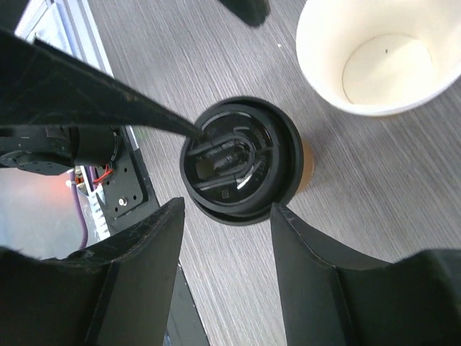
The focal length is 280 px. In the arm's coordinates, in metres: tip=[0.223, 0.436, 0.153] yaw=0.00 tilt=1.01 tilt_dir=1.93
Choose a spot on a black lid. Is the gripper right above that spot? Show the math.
Black lid: at (242, 167)
Where the gripper would land: (247, 203)
Error right in the picture ≈ -0.005 m
Error up in the picture ≈ 0.022 m
Picture right, in the arm's axes = (cos(yaw), sin(yaw)) = (cos(0.00), sin(0.00)) = (1.000, 0.000)
Picture up, in the arm's axes = (-sin(yaw), cos(yaw)) = (0.000, 1.000)
Move = error right × picture right + error up × picture up = -0.005 × (1.000, 0.000) + 0.022 × (0.000, 1.000) = (-0.005, 0.022) m
New position = tip + move = (0.223, 0.436) + (-0.005, 0.022) = (0.218, 0.458) m
Length of the move = √((-0.005)² + 0.022²) = 0.023 m
Lined up (within 0.02 m)? 0.023 ≥ 0.02, so no
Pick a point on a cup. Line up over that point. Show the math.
Cup: at (378, 58)
Where the gripper would land: (247, 203)
Error right in the picture ≈ 0.071 m
Error up in the picture ≈ 0.110 m
Picture right, in the arm's axes = (cos(yaw), sin(yaw)) = (cos(0.00), sin(0.00)) = (1.000, 0.000)
Picture up, in the arm's axes = (-sin(yaw), cos(yaw)) = (0.000, 1.000)
Move = error right × picture right + error up × picture up = 0.071 × (1.000, 0.000) + 0.110 × (0.000, 1.000) = (0.071, 0.110) m
New position = tip + move = (0.223, 0.436) + (0.071, 0.110) = (0.294, 0.546) m
Length of the move = √(0.071² + 0.110²) = 0.131 m
Lined up before the move (within 0.02 m)? 0.131 ≥ 0.02, so no
